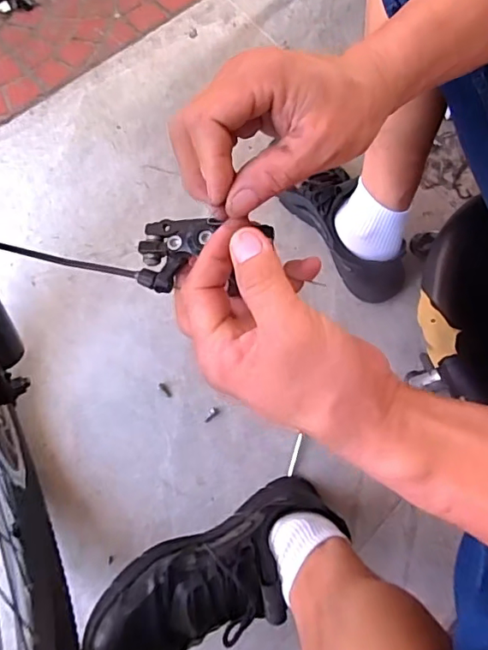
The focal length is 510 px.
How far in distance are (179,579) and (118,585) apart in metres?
0.06

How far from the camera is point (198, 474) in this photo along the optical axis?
2.367ft

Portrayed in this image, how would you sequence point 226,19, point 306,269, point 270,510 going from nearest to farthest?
point 306,269 < point 270,510 < point 226,19

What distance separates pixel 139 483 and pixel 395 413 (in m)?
0.51

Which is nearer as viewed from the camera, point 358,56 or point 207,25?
point 358,56

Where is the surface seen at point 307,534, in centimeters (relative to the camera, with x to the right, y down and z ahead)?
(6.9, 19.9, 56.3)

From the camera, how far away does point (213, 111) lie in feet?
0.82

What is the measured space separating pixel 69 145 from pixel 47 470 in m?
0.46

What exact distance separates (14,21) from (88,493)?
77.3 centimetres

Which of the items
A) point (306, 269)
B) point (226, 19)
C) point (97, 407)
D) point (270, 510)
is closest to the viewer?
point (306, 269)

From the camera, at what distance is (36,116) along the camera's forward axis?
80.0 cm

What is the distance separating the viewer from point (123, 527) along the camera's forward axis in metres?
0.72

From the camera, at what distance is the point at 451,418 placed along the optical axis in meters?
0.28

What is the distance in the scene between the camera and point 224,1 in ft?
2.67

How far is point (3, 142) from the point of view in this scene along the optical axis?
0.80 m

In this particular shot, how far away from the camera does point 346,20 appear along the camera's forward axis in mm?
813

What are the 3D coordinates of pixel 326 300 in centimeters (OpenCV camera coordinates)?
(12.3, -4.0, 74.3)

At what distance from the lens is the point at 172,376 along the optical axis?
2.428ft

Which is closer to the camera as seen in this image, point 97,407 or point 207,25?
point 97,407

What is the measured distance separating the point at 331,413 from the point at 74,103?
73.8 cm

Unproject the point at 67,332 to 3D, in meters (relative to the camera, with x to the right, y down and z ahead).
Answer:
(-0.234, 0.000, 0.750)

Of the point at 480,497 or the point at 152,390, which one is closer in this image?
the point at 480,497

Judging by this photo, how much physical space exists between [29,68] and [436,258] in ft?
2.38
